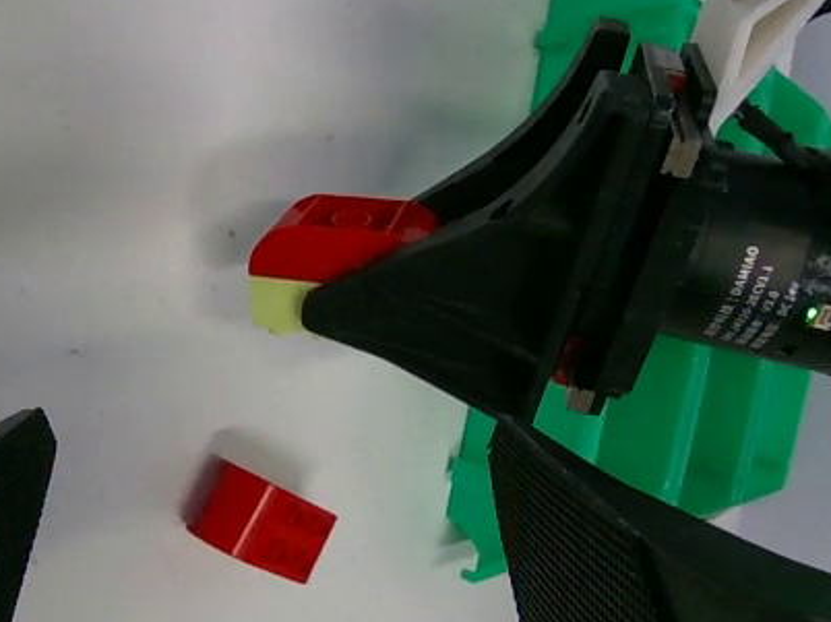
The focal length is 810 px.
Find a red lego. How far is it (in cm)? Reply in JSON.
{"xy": [257, 521], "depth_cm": 31.3}
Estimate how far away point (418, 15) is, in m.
0.365
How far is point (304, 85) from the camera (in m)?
0.328
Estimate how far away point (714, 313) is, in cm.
21.7
